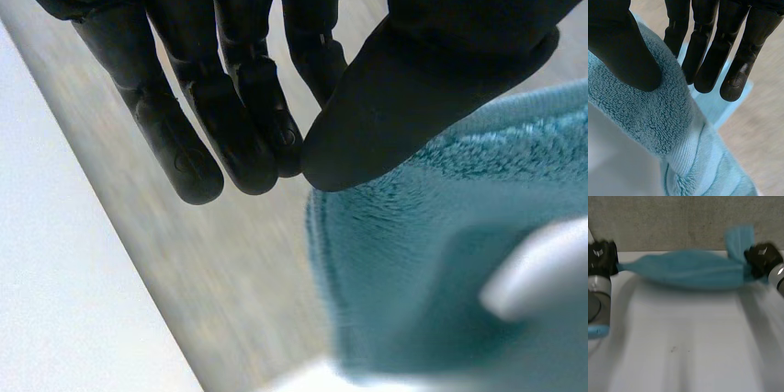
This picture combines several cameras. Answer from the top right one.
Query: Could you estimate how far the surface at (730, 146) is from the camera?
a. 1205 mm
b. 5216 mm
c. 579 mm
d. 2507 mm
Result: c.
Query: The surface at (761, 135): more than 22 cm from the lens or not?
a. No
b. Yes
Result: b.
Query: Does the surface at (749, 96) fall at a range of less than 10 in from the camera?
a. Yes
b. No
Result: b.
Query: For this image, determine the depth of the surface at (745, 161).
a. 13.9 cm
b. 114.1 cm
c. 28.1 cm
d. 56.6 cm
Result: d.
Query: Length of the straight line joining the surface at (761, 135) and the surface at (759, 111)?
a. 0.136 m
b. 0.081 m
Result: b.
